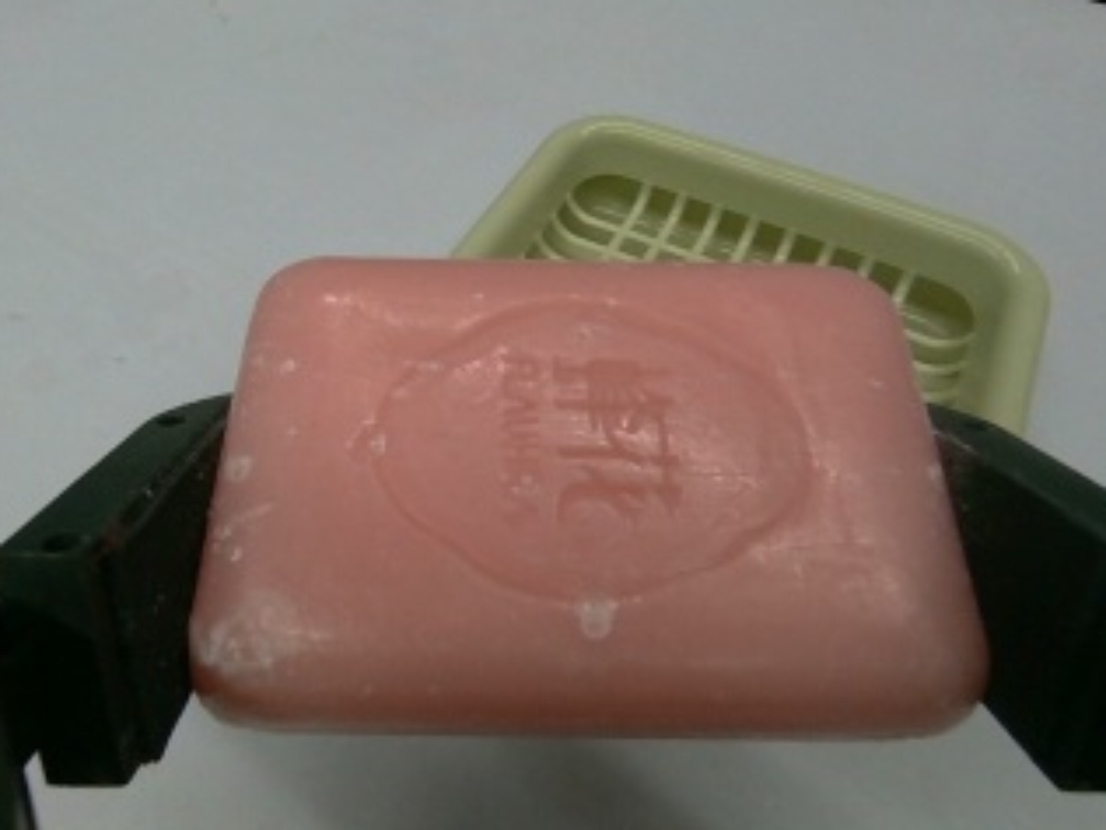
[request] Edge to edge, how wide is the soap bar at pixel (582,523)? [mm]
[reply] 49 mm.
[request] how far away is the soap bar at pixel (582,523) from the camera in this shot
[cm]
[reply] 7.1 cm.
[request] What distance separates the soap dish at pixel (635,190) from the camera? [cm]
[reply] 20.5 cm.
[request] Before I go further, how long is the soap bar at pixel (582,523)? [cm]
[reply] 7.2 cm.
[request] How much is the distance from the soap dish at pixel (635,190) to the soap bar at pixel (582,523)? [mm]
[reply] 154 mm.
